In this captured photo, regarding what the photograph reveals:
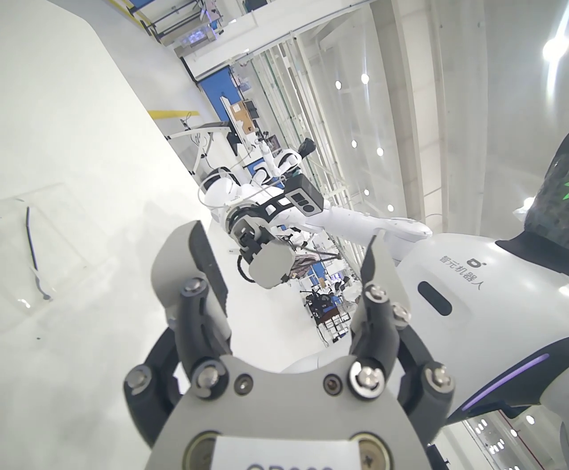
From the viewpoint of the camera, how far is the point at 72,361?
7.31 inches

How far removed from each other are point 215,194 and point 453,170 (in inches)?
181.31

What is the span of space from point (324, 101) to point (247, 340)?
19.010 feet

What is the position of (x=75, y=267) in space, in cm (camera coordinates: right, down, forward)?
(-24.6, 3.8, 23.0)

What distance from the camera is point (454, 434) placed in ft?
10.98

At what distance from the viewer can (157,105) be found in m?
2.51

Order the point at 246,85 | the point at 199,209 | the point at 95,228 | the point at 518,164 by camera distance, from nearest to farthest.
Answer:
the point at 95,228 → the point at 199,209 → the point at 518,164 → the point at 246,85

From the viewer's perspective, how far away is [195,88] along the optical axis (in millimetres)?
4827

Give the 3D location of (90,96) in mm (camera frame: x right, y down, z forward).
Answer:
(-384, -267, 379)

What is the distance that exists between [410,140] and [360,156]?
1.72 m

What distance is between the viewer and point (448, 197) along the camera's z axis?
4.10 metres

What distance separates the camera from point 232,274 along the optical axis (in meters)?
2.48

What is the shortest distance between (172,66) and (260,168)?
3.12m

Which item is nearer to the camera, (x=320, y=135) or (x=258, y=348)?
(x=258, y=348)

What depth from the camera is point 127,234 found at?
0.33 meters

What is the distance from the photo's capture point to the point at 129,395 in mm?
63

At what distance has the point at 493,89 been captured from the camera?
7.707 ft

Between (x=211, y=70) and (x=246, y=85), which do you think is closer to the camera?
(x=211, y=70)

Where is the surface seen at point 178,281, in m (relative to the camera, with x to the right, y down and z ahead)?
(-0.045, 0.019, 0.084)

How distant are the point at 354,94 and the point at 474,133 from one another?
2.74 meters

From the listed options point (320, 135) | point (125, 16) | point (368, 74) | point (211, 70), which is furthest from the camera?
point (320, 135)

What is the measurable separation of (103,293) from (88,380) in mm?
97

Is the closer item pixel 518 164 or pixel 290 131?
pixel 518 164
